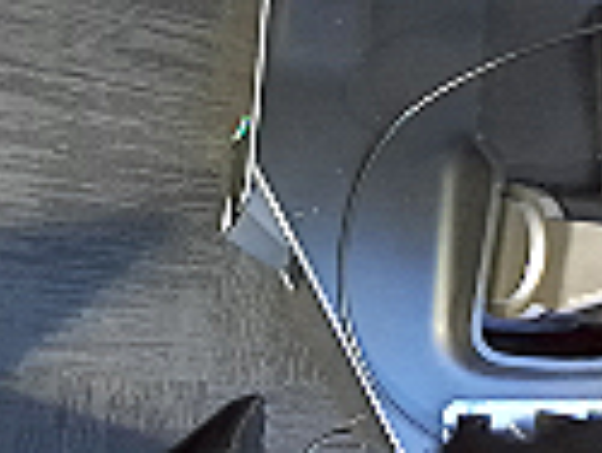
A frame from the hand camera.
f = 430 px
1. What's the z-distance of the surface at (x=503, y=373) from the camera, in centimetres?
Around 43.5 cm.
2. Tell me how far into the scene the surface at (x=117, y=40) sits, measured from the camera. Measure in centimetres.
Around 63.4 cm.
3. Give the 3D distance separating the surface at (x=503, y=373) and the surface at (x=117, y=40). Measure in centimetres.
Around 66.1 cm.
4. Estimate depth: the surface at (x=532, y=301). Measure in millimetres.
Around 360 mm.
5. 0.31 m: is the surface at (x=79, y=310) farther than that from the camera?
Yes.
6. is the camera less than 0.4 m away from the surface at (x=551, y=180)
No.
